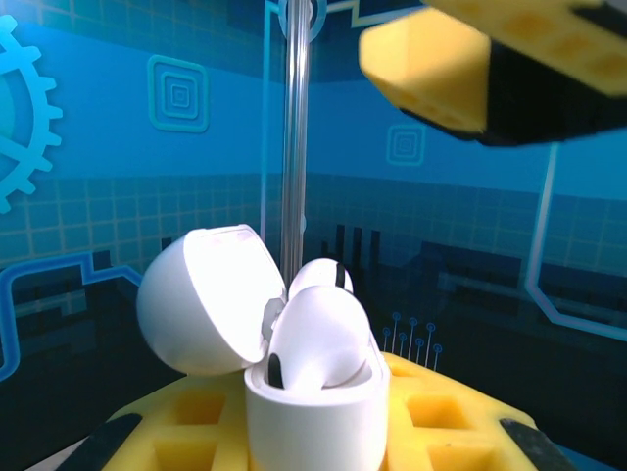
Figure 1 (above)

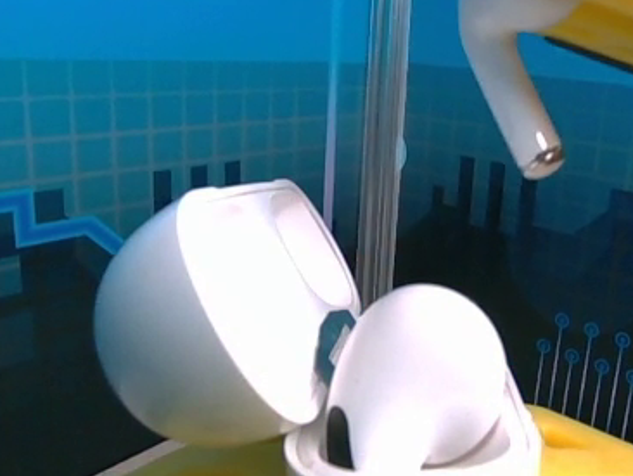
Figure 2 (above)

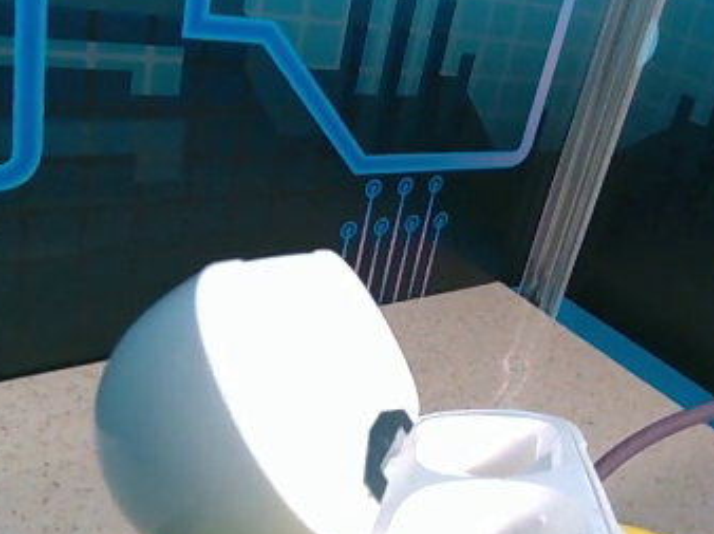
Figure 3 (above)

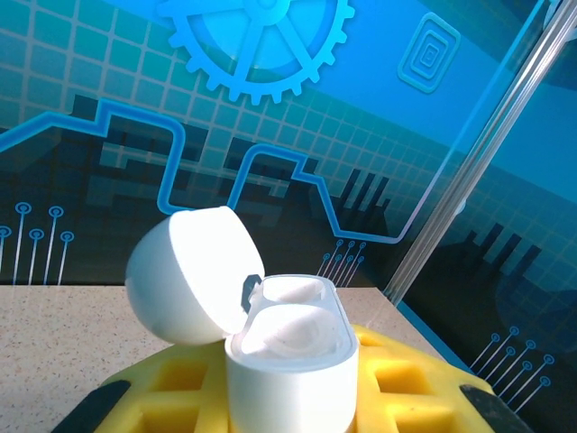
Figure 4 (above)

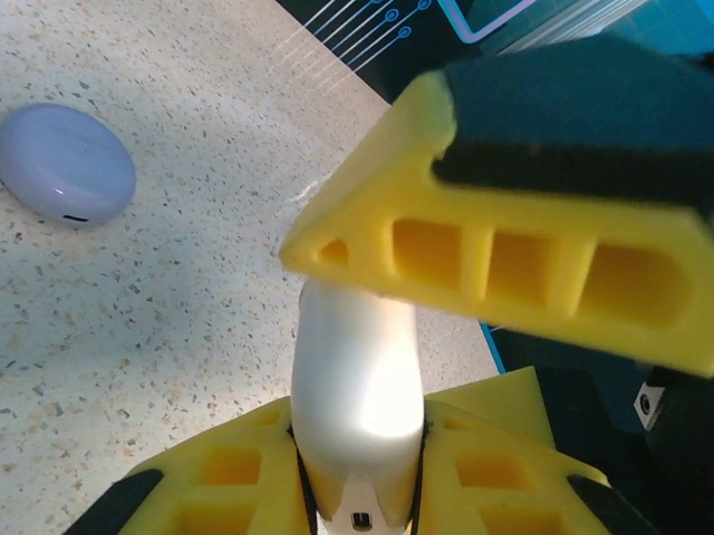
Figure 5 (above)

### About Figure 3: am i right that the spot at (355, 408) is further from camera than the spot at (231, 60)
no

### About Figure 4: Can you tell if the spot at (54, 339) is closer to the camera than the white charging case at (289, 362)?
no

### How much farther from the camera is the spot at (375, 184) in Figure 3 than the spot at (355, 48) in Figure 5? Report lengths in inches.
6 in

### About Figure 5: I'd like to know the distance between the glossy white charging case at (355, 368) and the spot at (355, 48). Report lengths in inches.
23 in

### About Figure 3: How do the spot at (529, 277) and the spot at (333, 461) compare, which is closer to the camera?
the spot at (333, 461)

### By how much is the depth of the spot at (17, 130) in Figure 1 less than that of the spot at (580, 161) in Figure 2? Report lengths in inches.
9 in

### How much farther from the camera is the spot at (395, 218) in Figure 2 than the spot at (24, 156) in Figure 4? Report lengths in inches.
18 in

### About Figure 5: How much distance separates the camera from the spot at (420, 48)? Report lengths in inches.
24 in

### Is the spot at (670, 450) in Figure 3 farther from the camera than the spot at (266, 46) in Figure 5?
yes

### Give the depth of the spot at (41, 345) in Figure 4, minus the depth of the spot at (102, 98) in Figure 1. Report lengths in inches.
-4 in

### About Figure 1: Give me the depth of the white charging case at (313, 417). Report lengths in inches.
2 in

